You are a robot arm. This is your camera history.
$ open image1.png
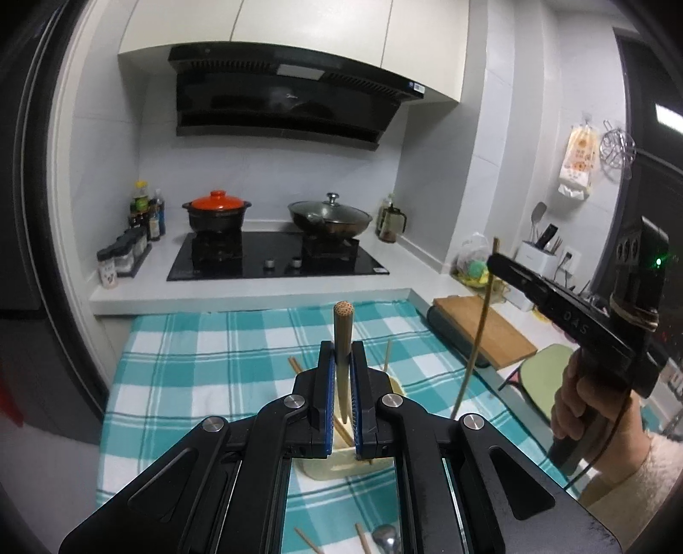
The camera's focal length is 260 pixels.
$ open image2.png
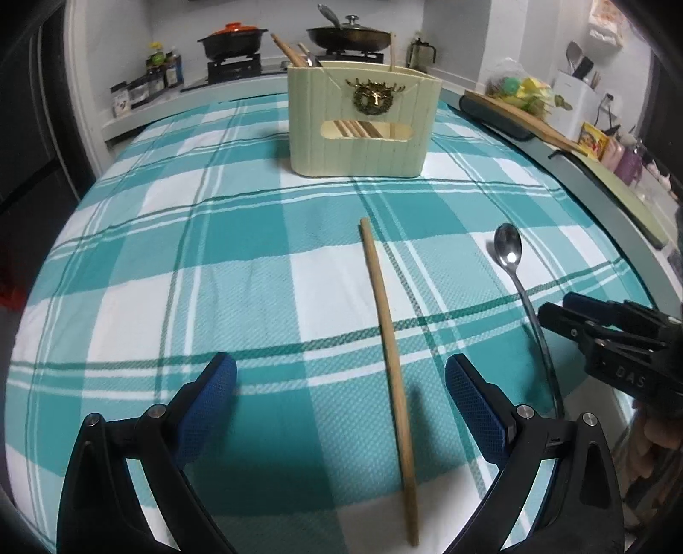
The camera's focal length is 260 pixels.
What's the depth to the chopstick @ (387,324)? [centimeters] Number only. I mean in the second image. 15.9
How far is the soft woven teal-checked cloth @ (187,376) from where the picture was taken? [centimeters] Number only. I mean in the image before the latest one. 46.5
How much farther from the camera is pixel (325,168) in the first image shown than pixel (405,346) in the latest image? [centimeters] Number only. 99.7
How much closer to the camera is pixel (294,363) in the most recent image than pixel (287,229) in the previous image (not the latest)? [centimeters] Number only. 105.0
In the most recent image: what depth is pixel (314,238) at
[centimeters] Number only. 21.1
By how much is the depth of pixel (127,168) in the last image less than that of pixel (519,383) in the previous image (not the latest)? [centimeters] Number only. 17.3
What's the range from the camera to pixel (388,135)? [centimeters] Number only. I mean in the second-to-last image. 116.0
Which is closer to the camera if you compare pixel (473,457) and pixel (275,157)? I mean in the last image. pixel (473,457)
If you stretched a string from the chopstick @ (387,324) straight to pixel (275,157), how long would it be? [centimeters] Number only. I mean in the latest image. 26.1
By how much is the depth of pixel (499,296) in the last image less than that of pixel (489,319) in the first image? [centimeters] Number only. 53.2
